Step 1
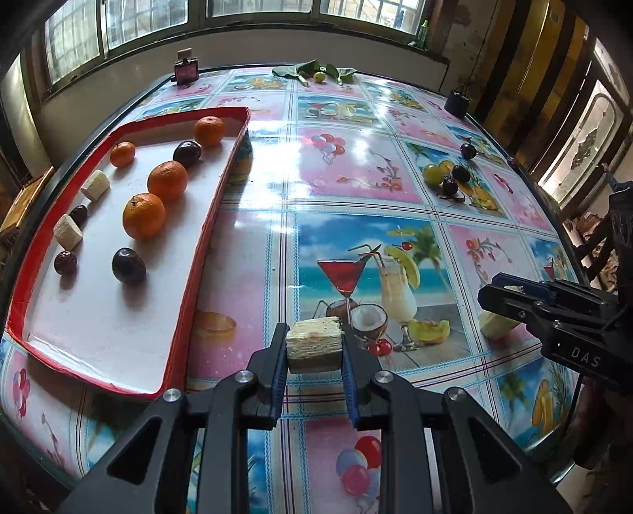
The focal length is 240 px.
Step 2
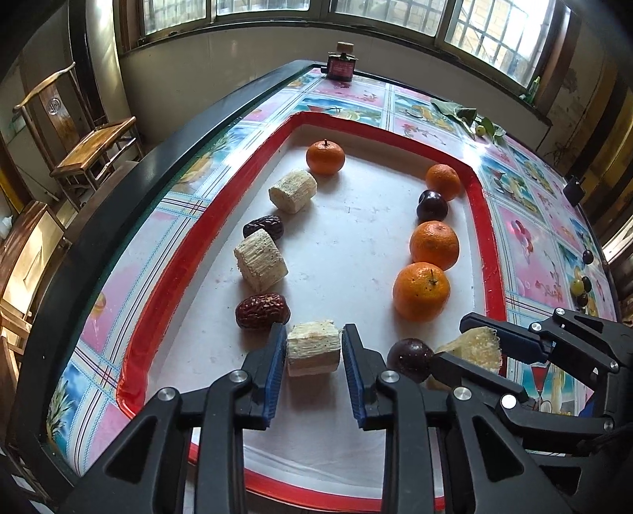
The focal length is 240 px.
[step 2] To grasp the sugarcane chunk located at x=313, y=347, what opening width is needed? Approx. 24 mm
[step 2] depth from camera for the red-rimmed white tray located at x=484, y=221 Approx. 179 mm
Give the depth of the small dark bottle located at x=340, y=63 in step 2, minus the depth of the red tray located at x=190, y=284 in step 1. 247 mm
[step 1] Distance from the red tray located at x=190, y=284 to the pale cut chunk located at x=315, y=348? Approx. 75 mm
